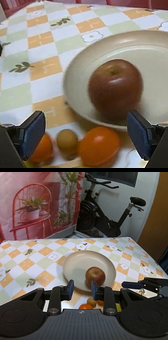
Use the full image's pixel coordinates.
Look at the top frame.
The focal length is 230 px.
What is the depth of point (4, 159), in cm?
6.9
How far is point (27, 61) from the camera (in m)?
0.416
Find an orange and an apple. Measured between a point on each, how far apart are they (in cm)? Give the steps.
Orange: at (98, 146), depth ≈ 20.6 cm
Apple: at (115, 86), depth ≈ 22.7 cm
Gap in the image plane ≈ 5.8 cm
Depth gap = 22.7 − 20.6 = 2.1 cm
Distance = √(gap in the image plane² + depth gap²) = √(5.8² + 2.1²) = 6.2 cm
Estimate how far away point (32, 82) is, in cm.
36.0
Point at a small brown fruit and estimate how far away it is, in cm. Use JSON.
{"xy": [68, 139], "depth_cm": 22.7}
